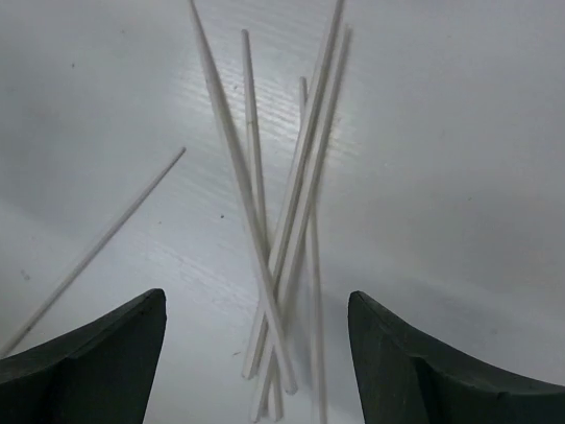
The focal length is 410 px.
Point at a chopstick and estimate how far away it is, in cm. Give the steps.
Pixel: (218, 101)
Endpoints: (200, 21), (291, 392)
Apparent span = √((291 - 200)² + (392 - 21)²) = 382 px
Real span ≈ 22.7 cm
Distance from the camera = focal length × real span / apparent span = 410 × 22.7 / 382 = 24.4 cm
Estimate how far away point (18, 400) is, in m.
0.06
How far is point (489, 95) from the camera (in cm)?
20.3
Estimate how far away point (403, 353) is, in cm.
8.8
